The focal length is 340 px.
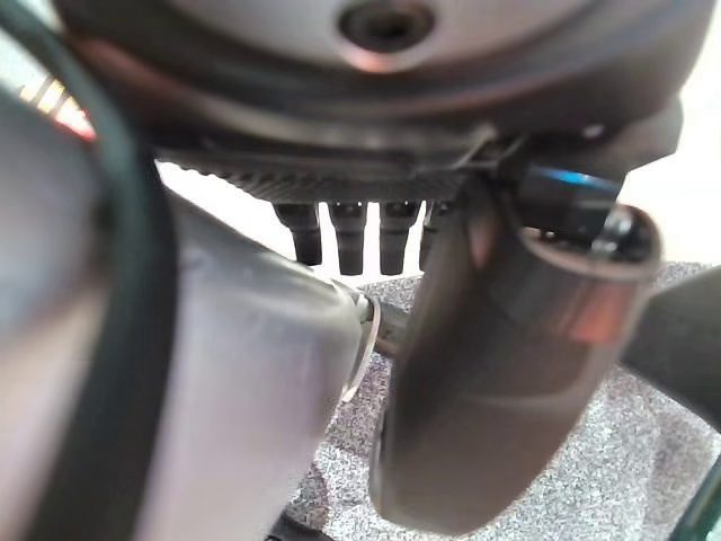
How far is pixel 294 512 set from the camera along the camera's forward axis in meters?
0.46

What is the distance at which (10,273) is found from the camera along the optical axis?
4.7 cm

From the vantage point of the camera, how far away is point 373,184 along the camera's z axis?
7.4cm

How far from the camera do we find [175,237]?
2.69 inches

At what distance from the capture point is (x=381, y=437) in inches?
4.52

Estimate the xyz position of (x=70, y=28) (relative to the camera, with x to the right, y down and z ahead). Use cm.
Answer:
(-4.0, -3.4, 4.3)

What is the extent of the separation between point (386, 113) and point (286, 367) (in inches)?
2.65

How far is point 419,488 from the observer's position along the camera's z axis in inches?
4.05

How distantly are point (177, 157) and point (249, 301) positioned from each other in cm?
3.3

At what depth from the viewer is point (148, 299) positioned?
2.41 inches

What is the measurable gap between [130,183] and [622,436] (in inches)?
23.78

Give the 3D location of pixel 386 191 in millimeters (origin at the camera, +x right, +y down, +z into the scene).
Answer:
(2, -22, 78)

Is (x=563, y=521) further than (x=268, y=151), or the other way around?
(x=563, y=521)

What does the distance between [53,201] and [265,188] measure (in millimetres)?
38

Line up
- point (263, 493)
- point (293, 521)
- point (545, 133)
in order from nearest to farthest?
point (545, 133) < point (263, 493) < point (293, 521)

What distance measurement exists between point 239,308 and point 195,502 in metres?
0.04

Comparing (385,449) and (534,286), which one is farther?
(385,449)

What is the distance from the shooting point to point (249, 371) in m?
0.08

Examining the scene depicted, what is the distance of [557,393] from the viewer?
7.3cm

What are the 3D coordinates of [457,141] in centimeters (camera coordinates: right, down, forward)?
(1.3, -2.4, 5.7)

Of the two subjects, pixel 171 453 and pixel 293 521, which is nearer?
pixel 171 453

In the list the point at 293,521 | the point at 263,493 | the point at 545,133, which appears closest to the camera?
the point at 545,133
